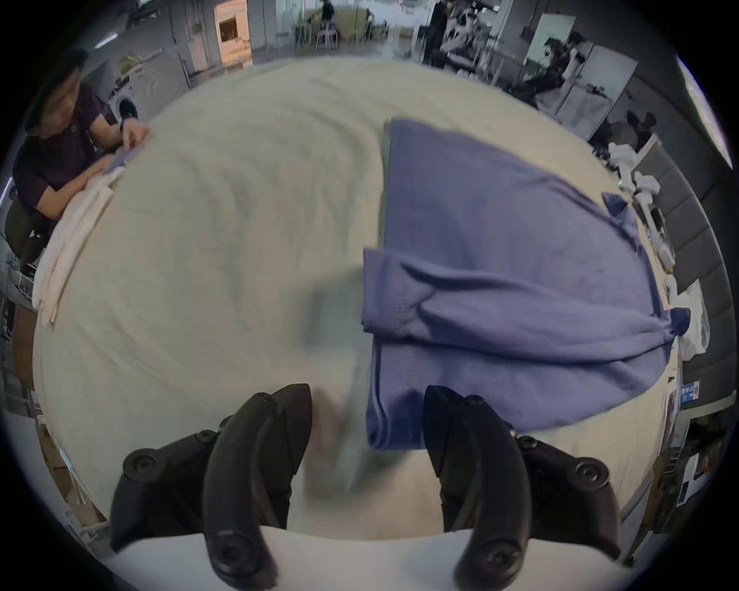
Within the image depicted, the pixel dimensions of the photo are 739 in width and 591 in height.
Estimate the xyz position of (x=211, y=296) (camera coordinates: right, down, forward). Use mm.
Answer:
(-105, 0, 120)

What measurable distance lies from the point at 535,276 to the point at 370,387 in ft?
0.585

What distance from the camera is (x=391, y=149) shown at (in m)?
0.181

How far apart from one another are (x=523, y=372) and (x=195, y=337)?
9.57 inches

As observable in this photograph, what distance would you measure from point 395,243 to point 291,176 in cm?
10.9

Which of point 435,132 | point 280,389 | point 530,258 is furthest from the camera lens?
point 435,132

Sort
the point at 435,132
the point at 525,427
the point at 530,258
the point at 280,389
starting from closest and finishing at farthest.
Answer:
the point at 280,389, the point at 525,427, the point at 530,258, the point at 435,132

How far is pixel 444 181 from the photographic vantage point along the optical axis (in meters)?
0.167

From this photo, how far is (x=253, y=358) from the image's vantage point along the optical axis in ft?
0.361

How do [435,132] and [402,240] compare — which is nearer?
[402,240]

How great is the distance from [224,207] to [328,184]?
3.53 inches

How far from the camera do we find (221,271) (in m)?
0.127

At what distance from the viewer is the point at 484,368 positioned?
14.2 cm

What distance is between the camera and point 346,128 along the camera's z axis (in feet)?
0.643

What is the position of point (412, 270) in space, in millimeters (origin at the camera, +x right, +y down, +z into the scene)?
(27, -16, 138)

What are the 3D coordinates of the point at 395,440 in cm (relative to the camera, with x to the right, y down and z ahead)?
(1.4, 8.1, 10.5)

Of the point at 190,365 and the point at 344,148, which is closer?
the point at 190,365

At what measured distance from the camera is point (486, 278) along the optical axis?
14.5 centimetres

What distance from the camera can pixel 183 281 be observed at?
122mm

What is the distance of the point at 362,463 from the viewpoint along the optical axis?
10.1 centimetres

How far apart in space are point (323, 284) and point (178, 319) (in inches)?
4.27

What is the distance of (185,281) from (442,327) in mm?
184

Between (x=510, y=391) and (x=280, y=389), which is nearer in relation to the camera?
(x=280, y=389)
